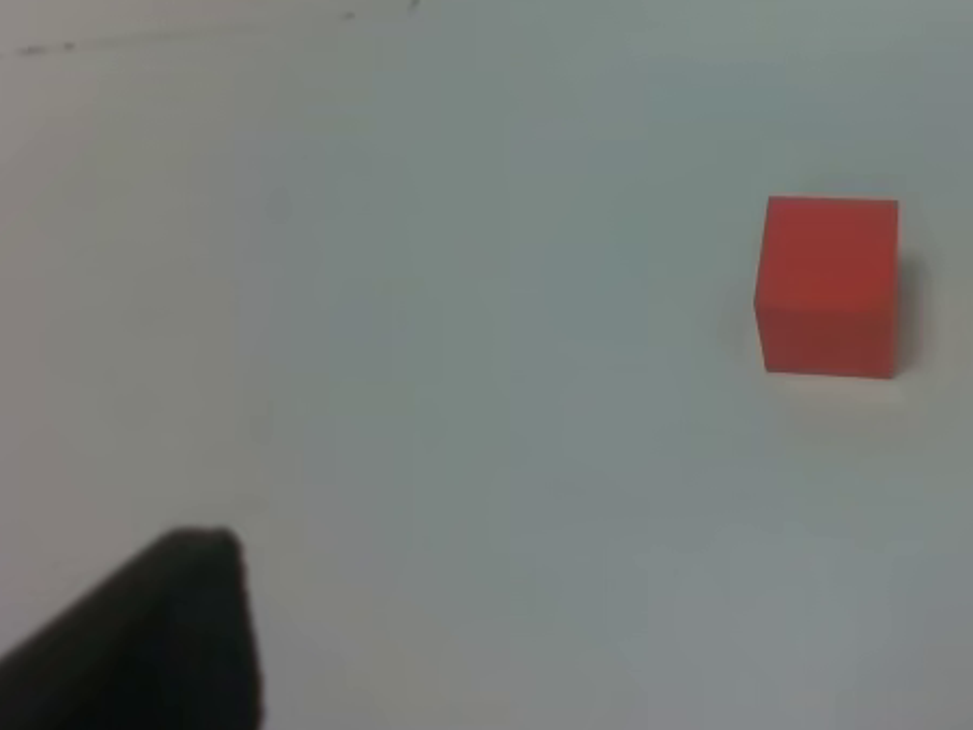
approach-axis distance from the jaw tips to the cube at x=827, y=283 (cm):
24
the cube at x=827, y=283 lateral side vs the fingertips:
right
